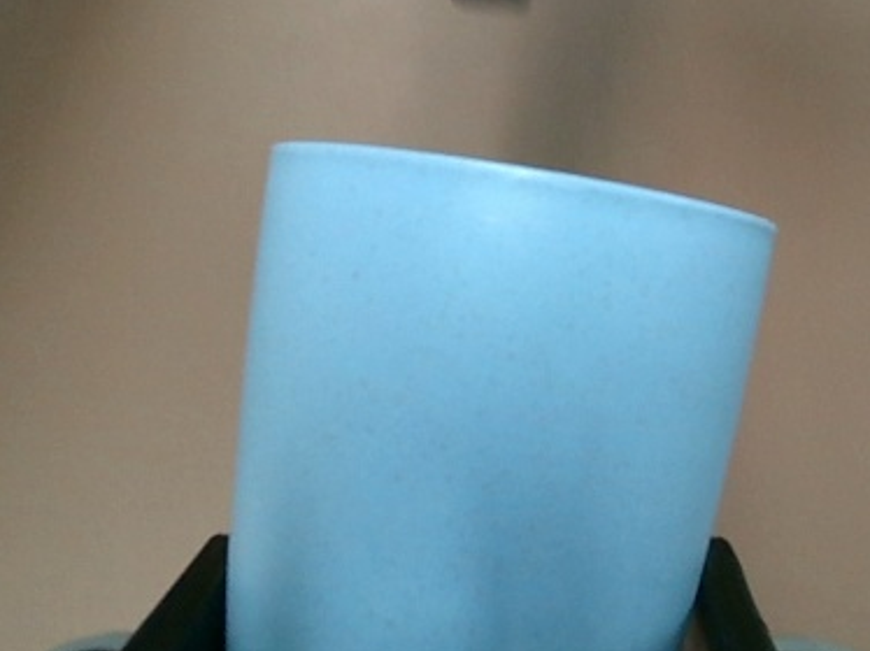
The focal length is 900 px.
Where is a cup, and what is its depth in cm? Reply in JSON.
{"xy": [496, 370], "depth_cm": 10.1}
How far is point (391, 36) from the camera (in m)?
0.65
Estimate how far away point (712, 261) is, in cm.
11.0
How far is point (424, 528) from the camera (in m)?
0.10
